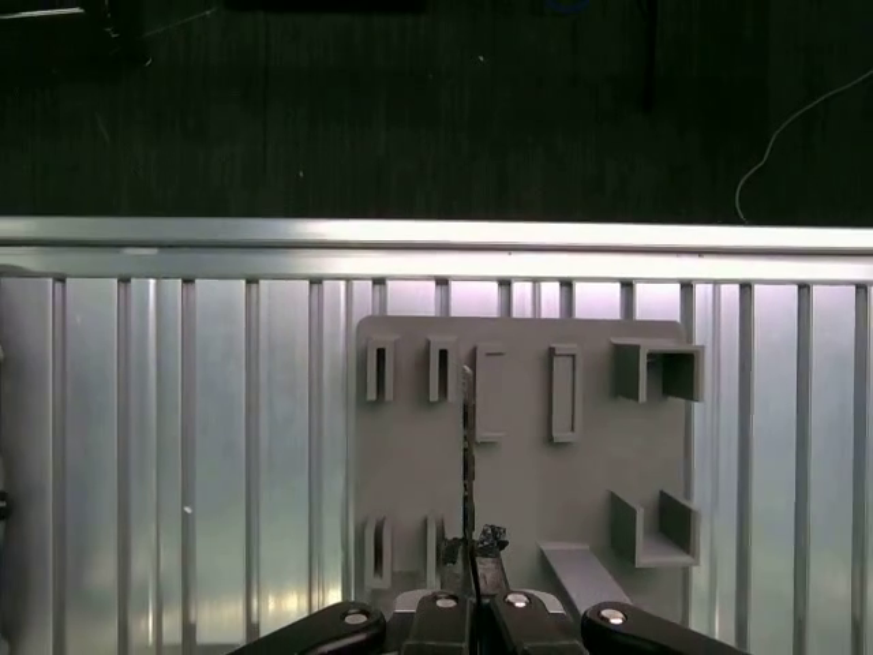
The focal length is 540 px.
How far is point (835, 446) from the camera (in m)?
0.35
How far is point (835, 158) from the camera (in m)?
1.20
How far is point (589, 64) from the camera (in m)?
1.15
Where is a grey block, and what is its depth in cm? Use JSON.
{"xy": [656, 369], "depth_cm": 34.0}
